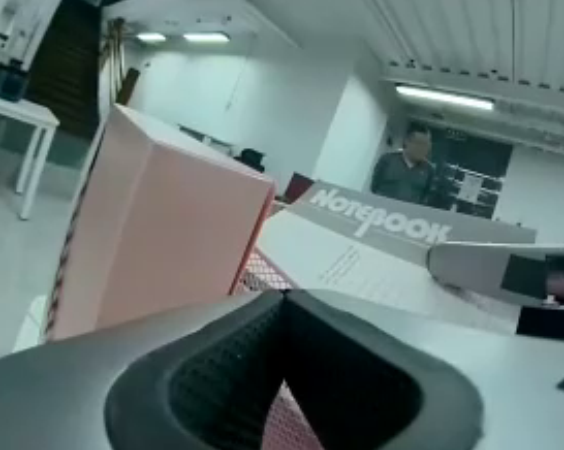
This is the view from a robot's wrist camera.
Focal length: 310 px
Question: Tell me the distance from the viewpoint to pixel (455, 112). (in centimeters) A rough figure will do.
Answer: 403

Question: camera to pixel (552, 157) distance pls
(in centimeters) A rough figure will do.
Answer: 372

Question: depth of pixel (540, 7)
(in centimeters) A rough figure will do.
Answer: 155

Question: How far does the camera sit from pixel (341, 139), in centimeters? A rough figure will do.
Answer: 362

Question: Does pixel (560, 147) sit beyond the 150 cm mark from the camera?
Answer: Yes

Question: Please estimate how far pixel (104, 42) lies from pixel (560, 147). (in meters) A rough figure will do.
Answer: 7.29

